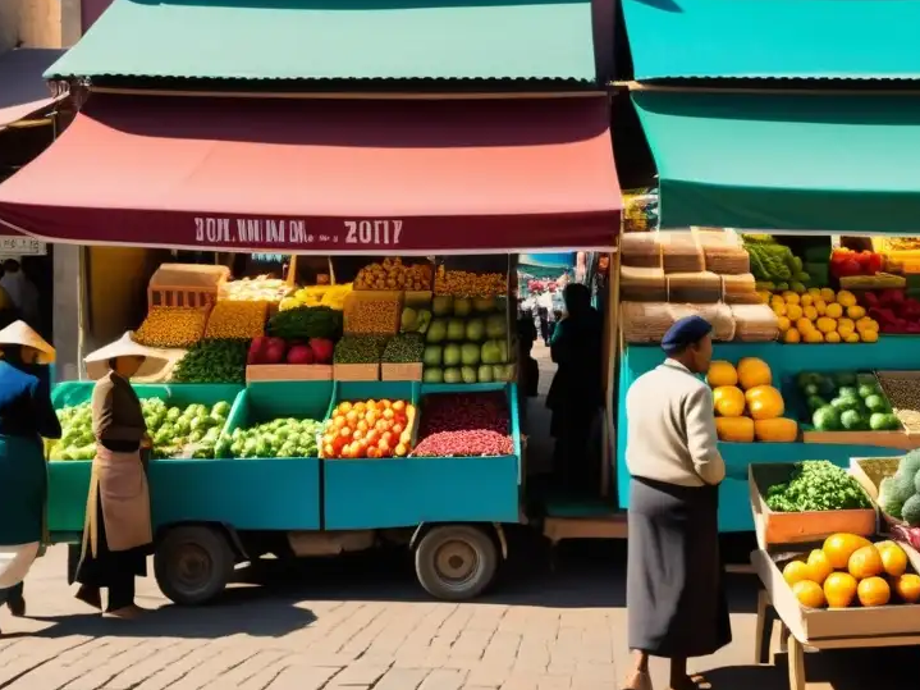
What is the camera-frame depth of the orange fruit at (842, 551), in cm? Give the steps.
Opposite edges: (864, 537), (833, 568)
Real size across the view ≈ 22.7 cm
Apparent size = √((864 − 833)² + (568 − 537)²) = 44 px
Focal length ≈ 1000 px
Depth = focal length × real size / apparent size = 1000 × 22.7 / 44 = 515.9 cm
